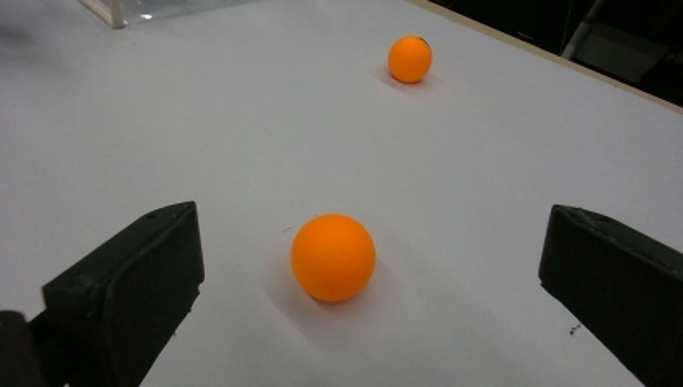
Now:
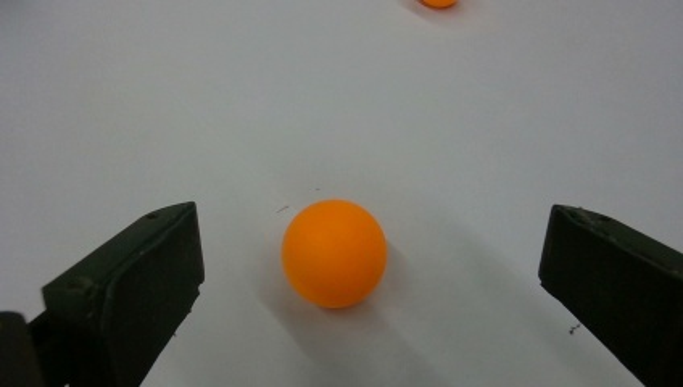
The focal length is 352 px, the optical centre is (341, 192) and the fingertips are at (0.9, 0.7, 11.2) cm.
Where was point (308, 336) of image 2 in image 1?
[311, 329]
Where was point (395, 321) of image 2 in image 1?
[386, 317]
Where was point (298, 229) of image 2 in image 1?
[304, 237]
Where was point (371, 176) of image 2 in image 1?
[360, 206]
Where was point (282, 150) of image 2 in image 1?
[284, 184]
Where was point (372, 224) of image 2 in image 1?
[365, 232]
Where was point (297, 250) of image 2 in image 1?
[303, 253]
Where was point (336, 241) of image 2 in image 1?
[337, 242]
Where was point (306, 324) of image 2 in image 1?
[309, 319]
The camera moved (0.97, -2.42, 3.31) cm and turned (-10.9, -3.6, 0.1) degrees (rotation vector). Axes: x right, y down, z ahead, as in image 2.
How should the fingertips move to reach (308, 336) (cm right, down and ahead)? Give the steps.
Match in image 1: (311, 329)
Lens distortion: small
Without the rotation = (311, 329) rotated by (10.9, 3.6, -0.1) degrees = (334, 256)
Disparity in y = 256 − 336 = -80 px
Pixels from centre = 256 − 192 = 64 px
Depth = (focal length × move down − pixels from centre × move ahead) / disparity = (352 × (-2.42) − 64 × 3.31) / (-80) = (-851.84 − 211.84) / (-80) = -1063.68 / (-80) = 13.3 cm
Right of the camera = (x − centre x) × depth / focal length = (308 − 341) × 13.3 / 352 = -1.2 cm
Down from the camera = (y − centre y) × depth / focal length = (336 − 192) × 13.3 / 352 = 5.4 cm
From the fingertips = (right, down, depth) − fingertips = (-1.2, 5.4, 13.3) − (0.9, 0.7, 11.2) = (-2.1, 4.7, 2.1) cm
Is that point where the fingertips would close? no
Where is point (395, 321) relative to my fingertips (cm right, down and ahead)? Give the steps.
Match in image 1: (386, 317)
Lens distortion: small
Without the rotation = (386, 317) rotated by (10.9, 3.6, -0.1) degrees = (406, 246)
Disparity in y = 246 − 321 = -75 px
Pixels from centre = 246 − 192 = 54 px
Depth = (focal length × move down − pixels from centre × move ahead) / disparity = (352 × (-2.42) − 54 × 3.31) / (-75) = (-851.84 − 178.74) / (-75) = -1030.58 / (-75) = 13.7 cm
Right of the camera = (x − centre x) × depth / focal length = (395 − 341) × 13.7 / 352 = 2.1 cm
Down from the camera = (y − centre y) × depth / focal length = (321 − 192) × 13.7 / 352 = 5.0 cm
From the fingertips = (right, down, depth) − fingertips = (2.1, 5.0, 13.7) − (0.9, 0.7, 11.2) = (1.2, 4.3, 2.5) cm
Is that point where the fingertips would close? no
